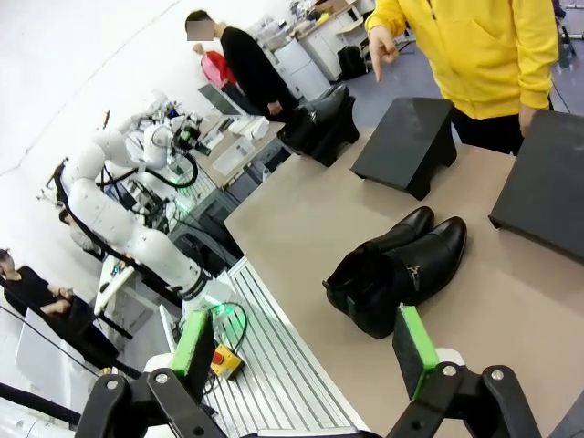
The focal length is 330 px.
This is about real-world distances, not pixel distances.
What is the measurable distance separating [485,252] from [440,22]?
54.1cm

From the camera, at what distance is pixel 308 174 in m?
1.092

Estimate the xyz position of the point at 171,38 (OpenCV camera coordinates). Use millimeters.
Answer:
(-1767, -2701, 4050)

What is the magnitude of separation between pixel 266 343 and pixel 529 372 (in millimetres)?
696

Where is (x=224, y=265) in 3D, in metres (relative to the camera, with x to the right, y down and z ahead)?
(-0.521, 0.303, 2.489)

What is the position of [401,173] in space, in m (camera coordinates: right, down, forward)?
(0.236, -0.113, 0.695)

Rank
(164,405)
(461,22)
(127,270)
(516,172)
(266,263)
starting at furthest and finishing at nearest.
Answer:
1. (127,270)
2. (266,263)
3. (461,22)
4. (516,172)
5. (164,405)

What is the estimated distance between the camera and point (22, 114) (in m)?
3.611

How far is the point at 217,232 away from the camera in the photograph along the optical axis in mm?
2426

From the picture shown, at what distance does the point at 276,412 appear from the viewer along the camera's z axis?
28.12 inches

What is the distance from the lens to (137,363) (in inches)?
44.37

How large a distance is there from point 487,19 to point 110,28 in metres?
4.959

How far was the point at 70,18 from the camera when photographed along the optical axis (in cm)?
332.4

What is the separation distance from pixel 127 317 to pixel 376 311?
12.889 feet

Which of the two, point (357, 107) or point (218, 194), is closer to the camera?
point (218, 194)

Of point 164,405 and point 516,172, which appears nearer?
point 164,405

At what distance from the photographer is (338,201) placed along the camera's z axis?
35.13 inches

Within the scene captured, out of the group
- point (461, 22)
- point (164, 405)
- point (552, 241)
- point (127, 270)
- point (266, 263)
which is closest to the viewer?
point (164, 405)

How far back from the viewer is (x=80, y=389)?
107.6 cm

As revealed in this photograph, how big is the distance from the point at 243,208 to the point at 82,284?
3.836 m

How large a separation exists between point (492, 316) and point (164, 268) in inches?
34.97

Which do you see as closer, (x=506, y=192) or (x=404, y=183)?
(x=506, y=192)

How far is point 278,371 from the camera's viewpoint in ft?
2.620
